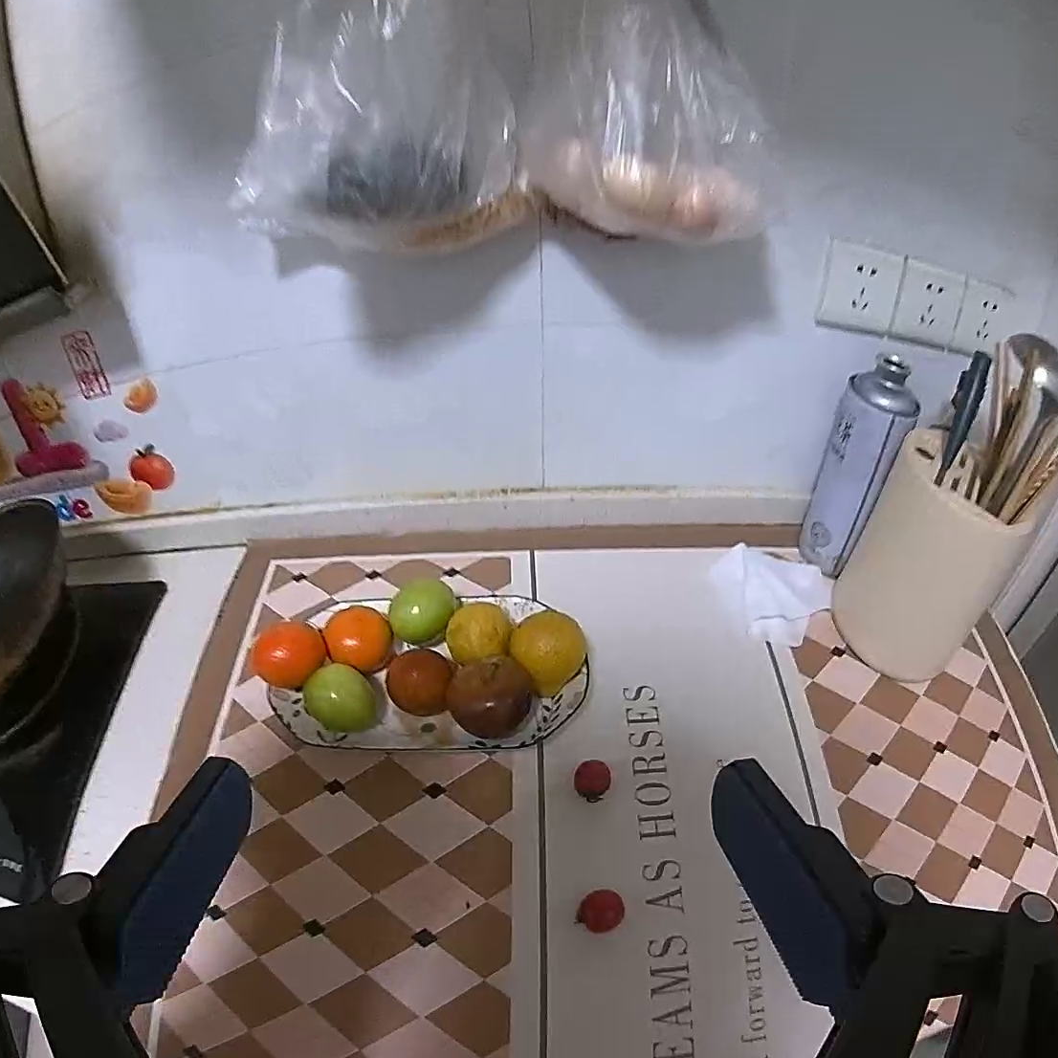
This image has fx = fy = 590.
> Tell me which is wider in reality: the green apple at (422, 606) or the white tissue.
The white tissue
> Does the beige utensil holder at (932, 559) have to move left or right to be centred horizontally in the picture?
Left
> which way does the fruit plate at (400, 732) move in the image to get to the beige utensil holder at (932, 559), up or down?
Up
> The white tissue is where the beige utensil holder at (932, 559) has to end up. Which way does it move, left or right?
Left
> On the image's horizontal axis, does the beige utensil holder at (932, 559) fall left or right of the green apple?
Right
> To place the white tissue at the fruit plate at (400, 732), which direction across the image would it travel, left or right?
Left
